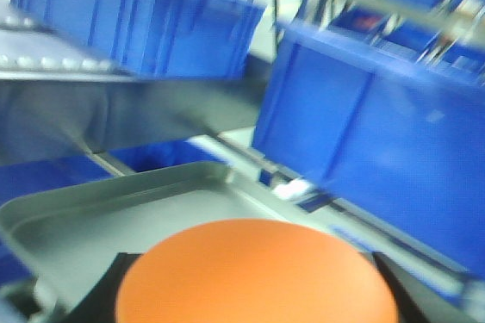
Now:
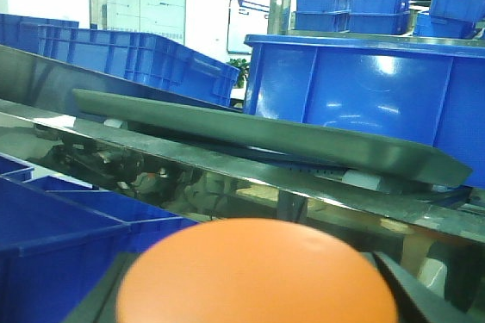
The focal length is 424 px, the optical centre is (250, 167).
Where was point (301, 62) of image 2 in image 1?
[342, 82]
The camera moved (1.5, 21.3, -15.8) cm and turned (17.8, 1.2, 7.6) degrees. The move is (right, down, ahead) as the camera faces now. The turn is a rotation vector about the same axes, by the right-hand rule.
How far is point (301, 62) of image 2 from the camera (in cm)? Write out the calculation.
Match in image 1: (342, 82)
Lens distortion: small
With the camera's turn undone = (342, 82) rotated by (-17.8, -1.2, -7.6) degrees = (328, 204)
Shift in y = 204 - 62 = 142 px
Pixels from centre = 204 - 167 = 37 px
Depth = (focal length * move down - pixels from centre * move ahead) / shift = (424 * 21.3 - 37 * (-15.8)) / 142 = (9031.2 - (-584.6)) / 142 = 9615.8 / 142 = 67.7 cm
